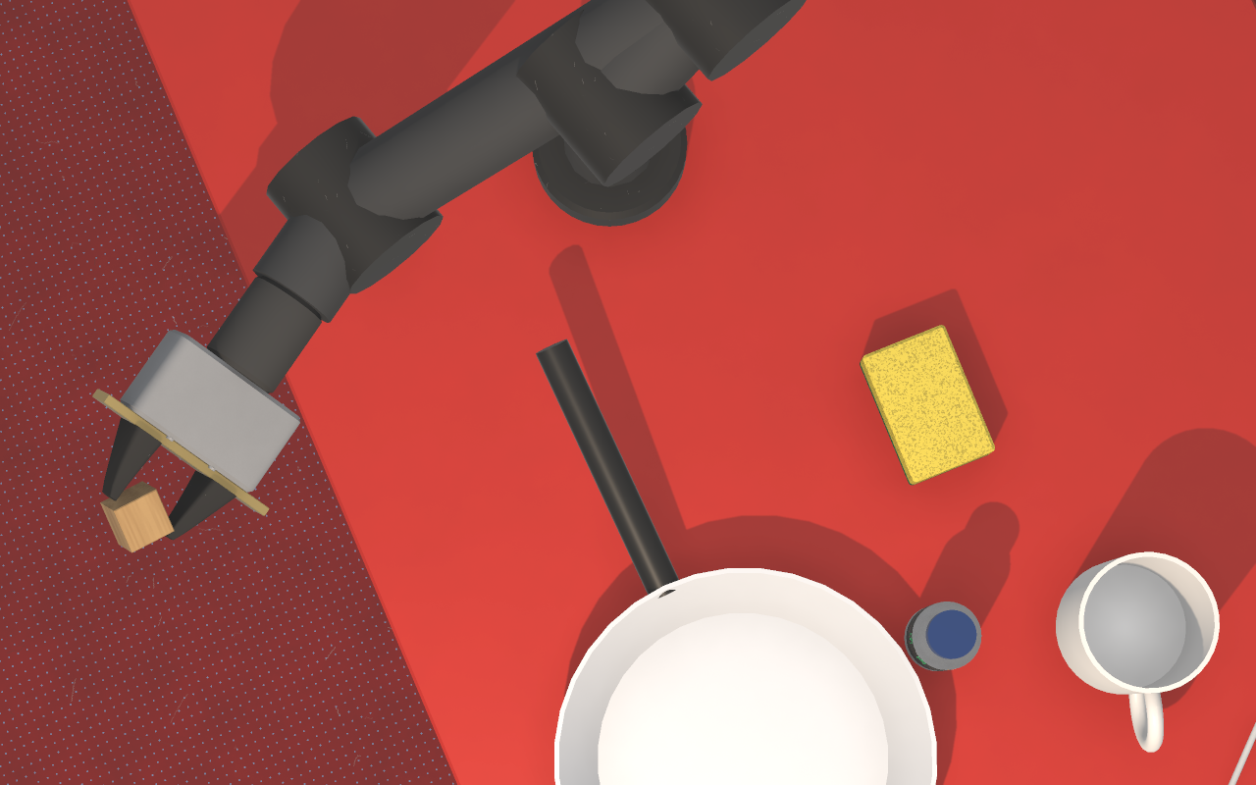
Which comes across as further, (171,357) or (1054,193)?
(1054,193)

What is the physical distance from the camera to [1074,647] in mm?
1878

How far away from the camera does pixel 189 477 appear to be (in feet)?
8.652

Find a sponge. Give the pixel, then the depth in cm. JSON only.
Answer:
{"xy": [926, 404], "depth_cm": 192.9}

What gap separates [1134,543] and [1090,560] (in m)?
0.031

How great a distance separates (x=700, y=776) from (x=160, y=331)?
35.61 inches

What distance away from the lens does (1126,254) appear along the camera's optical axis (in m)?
1.970

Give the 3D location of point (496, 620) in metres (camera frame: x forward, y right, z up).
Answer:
(1.944, -0.085, -0.147)

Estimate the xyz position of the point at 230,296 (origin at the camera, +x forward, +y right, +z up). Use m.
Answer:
(2.654, -0.349, 0.084)

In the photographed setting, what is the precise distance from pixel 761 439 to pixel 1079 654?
0.249 m

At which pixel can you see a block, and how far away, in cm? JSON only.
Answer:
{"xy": [137, 517], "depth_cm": 185.3}

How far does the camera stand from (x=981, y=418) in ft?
6.328

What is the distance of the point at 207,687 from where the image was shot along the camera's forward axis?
2.618 metres

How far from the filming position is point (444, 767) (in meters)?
2.611

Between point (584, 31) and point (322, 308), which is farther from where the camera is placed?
point (322, 308)

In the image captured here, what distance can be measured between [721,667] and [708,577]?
0.069 metres

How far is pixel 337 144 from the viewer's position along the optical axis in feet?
6.140

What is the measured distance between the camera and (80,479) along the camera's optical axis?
103.82 inches

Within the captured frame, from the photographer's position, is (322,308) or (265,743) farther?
(265,743)
